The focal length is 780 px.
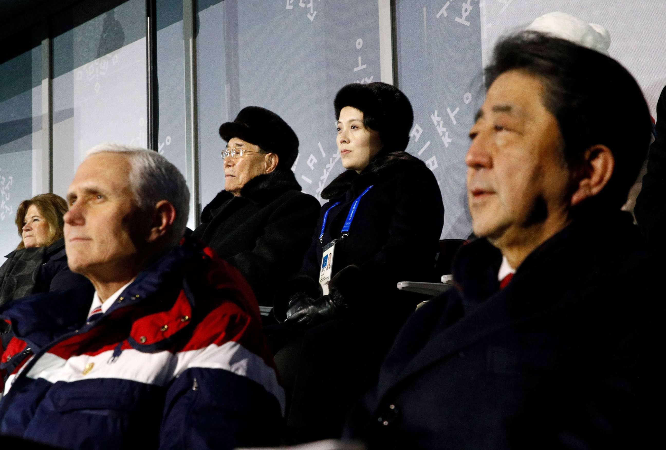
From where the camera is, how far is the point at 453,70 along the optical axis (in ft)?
15.1

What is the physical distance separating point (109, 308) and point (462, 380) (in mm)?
981

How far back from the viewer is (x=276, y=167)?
169 inches

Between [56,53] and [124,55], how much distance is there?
129cm

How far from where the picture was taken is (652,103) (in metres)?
3.66

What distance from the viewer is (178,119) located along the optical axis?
22.5 ft

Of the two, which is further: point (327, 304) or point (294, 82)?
point (294, 82)

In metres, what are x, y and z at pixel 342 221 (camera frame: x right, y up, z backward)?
(0.04, 0.01, -3.34)

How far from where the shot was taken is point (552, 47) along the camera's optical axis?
1439 millimetres

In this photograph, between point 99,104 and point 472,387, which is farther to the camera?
point 99,104

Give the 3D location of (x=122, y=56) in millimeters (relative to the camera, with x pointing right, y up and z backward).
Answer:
(-2015, 1608, -7457)

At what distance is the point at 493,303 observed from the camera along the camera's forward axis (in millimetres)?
1315

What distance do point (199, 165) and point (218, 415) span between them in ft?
16.8

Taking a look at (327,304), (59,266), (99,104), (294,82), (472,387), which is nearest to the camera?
(472,387)

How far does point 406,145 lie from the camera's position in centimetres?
358

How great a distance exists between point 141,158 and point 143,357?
23.3 inches

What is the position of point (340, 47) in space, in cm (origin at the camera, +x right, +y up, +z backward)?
(5, 123, -538)

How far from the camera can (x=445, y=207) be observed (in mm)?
4605

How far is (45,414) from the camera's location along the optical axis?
1.87 metres

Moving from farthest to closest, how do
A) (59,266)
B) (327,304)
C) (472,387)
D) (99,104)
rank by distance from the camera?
(99,104)
(59,266)
(327,304)
(472,387)

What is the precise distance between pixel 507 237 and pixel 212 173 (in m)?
5.28

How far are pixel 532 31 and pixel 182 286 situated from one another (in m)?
1.02
